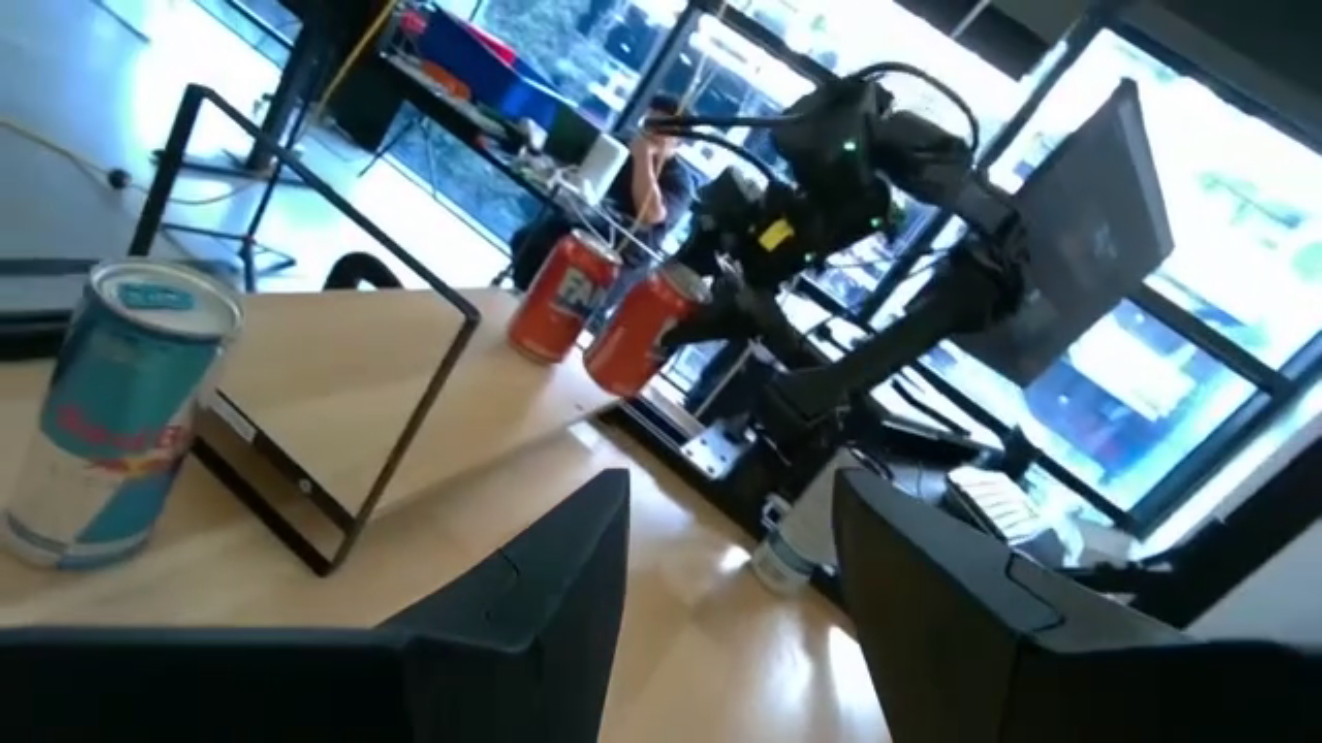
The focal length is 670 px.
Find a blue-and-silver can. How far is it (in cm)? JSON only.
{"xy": [120, 413], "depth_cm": 25.8}
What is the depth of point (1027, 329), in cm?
114.4
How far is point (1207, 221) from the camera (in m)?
3.00
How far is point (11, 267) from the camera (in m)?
1.58
